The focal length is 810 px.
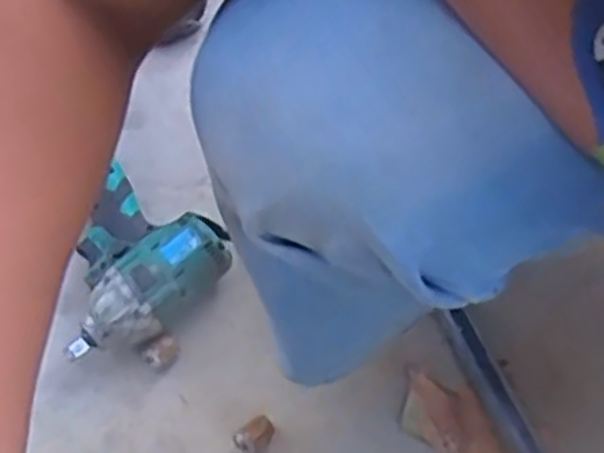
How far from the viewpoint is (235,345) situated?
0.645 meters

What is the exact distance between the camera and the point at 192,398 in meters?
0.624

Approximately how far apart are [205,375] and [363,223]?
1.224ft

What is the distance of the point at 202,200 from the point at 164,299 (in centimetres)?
12.3

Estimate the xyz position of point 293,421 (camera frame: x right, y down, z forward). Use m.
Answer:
(-0.006, 0.151, 0.625)

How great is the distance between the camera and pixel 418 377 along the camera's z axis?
0.633 meters

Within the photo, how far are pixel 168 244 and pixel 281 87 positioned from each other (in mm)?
371

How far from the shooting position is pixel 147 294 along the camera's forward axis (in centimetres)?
60.9

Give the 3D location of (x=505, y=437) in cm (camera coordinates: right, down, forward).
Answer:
(15.1, 15.6, 60.1)

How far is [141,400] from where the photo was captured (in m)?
0.632

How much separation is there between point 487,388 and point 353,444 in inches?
4.32

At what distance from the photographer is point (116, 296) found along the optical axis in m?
0.612

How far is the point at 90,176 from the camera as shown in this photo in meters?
0.334

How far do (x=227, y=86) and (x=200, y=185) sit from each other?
0.434 metres

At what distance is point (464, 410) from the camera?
61.5 centimetres

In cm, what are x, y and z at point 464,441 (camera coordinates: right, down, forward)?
(12.1, 16.0, 60.3)

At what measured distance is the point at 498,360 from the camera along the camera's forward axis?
64.9 centimetres

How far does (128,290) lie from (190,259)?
53 millimetres
